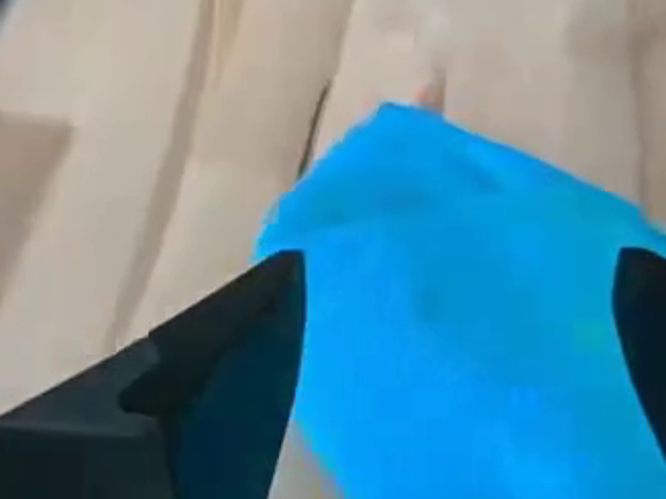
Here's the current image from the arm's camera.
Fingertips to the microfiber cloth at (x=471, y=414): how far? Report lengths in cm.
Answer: 10.1 cm
